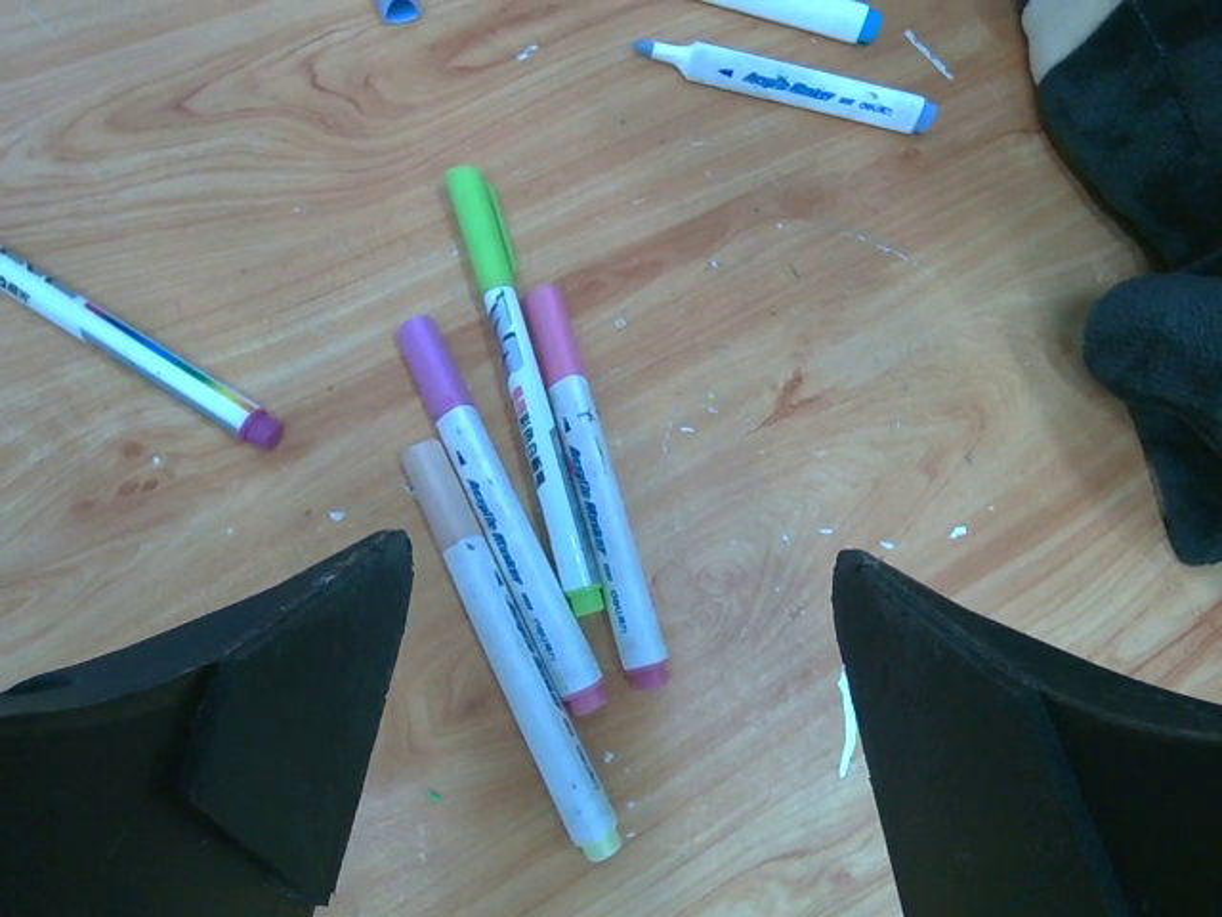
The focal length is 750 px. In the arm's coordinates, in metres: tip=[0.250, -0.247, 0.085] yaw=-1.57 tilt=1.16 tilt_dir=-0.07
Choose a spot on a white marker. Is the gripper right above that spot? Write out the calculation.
White marker: at (631, 606)
Where the gripper would land: (583, 592)
Error right in the picture ≈ 0.014 m
Error up in the picture ≈ -0.003 m
Picture right, in the arm's axes = (cos(yaw), sin(yaw)) = (cos(-1.57), sin(-1.57)) = (0.001, -1.000)
Picture up, in the arm's axes = (-sin(yaw), cos(yaw)) = (1.000, 0.001)
Move = error right * picture right + error up * picture up = 0.014 * (0.001, -1.000) + (-0.003) * (1.000, 0.001) = (-0.003, -0.014) m
New position = tip + move = (0.250, -0.247) + (-0.003, -0.014) = (0.247, -0.261) m
Distance to move = sqrt((-0.003)^2 + (-0.014)^2) = 0.014 m
Lined up (within 0.02 m)? 0.014 < 0.02, so yes
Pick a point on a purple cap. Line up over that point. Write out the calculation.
Purple cap: at (434, 371)
Where the gripper would land: (583, 592)
Error right in the picture ≈ -0.046 m
Error up in the picture ≈ 0.060 m
Picture right, in the arm's axes = (cos(yaw), sin(yaw)) = (cos(-1.57), sin(-1.57)) = (0.001, -1.000)
Picture up, in the arm's axes = (-sin(yaw), cos(yaw)) = (1.000, 0.001)
Move = error right * picture right + error up * picture up = -0.046 * (0.001, -1.000) + 0.060 * (1.000, 0.001) = (0.060, 0.046) m
New position = tip + move = (0.250, -0.247) + (0.060, 0.046) = (0.310, -0.201) m
Distance to move = sqrt(0.060^2 + 0.046^2) = 0.076 m
Already lined up (within 0.02 m)? 0.076 >= 0.02, so no
